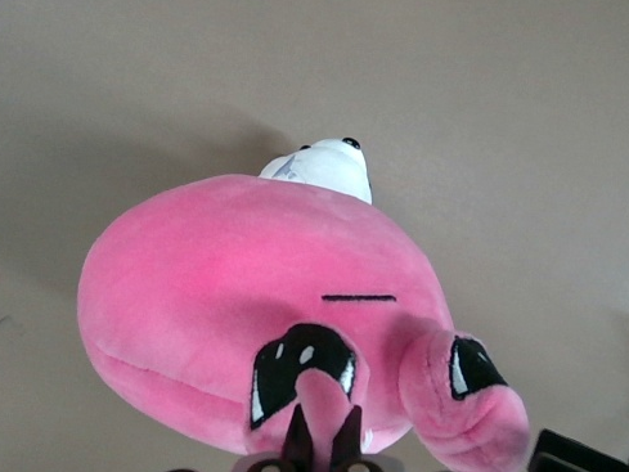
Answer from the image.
| farther object (the point at <472, 324> | the point at <48, 97>) | the point at <472, 324> |
| how much farther the point at <483, 43> is than the point at <234, 405> | 37.5 centimetres |
| the point at <602, 22> or the point at <435, 431> in front | the point at <435, 431> |
| dist the point at <329, 440> to the point at <602, 22> | 65.5 centimetres |
| depth to the point at <329, 440> | 13.4 centimetres |
